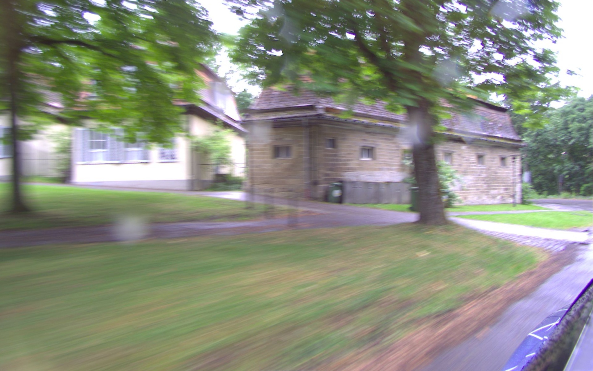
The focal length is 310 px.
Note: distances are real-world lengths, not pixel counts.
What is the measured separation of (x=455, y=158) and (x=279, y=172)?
12.4 meters

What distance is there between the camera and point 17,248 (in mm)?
4474

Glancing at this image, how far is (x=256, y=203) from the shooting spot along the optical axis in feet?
36.4

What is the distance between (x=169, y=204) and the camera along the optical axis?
10.1m

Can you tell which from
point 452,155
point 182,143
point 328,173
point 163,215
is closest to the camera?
point 163,215

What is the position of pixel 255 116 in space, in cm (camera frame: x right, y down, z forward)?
(-180, -307, 1497)

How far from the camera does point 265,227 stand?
24.8 feet

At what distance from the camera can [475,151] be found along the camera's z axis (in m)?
21.3

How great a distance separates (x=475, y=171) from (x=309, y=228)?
18.6 meters

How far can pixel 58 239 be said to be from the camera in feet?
17.8

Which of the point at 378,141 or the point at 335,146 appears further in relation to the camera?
the point at 378,141

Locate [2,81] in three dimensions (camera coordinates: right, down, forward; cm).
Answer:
(-689, -231, 729)

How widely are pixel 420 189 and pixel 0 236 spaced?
8.84 meters

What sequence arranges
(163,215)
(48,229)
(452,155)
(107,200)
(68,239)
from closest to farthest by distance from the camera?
(68,239) → (48,229) → (163,215) → (107,200) → (452,155)

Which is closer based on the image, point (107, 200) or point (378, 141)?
point (107, 200)

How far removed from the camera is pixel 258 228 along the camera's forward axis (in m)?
7.48

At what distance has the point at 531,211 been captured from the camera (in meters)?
16.6

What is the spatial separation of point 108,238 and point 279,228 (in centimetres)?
364

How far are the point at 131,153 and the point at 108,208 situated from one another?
8964mm

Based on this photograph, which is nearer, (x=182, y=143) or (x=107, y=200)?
(x=107, y=200)

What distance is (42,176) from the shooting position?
17.6 meters

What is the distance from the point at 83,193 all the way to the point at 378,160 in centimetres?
1338

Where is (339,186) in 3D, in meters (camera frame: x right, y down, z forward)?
(2.17, 0.21, 14.20)
